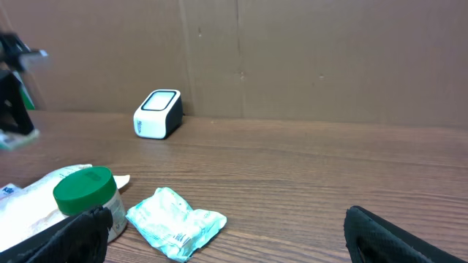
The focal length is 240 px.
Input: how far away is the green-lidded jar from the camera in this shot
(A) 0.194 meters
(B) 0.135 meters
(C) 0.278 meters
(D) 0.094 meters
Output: C
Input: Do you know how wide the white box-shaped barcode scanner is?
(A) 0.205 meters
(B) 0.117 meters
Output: B
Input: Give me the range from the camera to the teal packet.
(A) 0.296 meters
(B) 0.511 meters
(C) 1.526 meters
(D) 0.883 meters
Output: A
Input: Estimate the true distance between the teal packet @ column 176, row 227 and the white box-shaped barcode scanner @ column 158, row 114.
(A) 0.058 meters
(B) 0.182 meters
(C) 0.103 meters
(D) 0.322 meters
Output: D
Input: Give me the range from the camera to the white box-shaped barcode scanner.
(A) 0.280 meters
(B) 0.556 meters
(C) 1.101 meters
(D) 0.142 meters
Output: B
